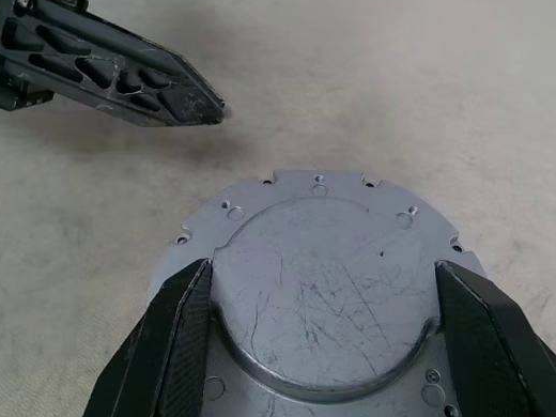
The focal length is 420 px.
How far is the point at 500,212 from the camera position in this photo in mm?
159

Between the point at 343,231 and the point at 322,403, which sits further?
the point at 343,231

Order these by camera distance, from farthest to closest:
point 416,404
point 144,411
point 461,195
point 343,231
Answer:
point 461,195, point 343,231, point 416,404, point 144,411

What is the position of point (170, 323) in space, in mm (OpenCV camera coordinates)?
(-19, 21, 76)

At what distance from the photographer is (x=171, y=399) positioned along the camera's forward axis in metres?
0.067

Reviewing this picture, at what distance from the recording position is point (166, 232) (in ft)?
0.493

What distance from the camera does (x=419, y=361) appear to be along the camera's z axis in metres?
0.091

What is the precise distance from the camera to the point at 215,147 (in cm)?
18.0

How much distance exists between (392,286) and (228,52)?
0.561ft

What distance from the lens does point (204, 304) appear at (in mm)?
94

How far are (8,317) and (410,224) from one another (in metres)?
0.123

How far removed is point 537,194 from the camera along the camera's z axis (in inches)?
6.50

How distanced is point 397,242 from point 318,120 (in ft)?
0.323

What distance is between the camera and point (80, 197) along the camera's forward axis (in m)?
0.159

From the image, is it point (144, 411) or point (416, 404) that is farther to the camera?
point (416, 404)

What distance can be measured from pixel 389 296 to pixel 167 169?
10.8 cm

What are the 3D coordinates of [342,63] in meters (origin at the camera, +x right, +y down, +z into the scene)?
(0.034, -0.076, 0.222)

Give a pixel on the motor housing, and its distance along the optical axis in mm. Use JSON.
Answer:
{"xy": [321, 298], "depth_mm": 97}
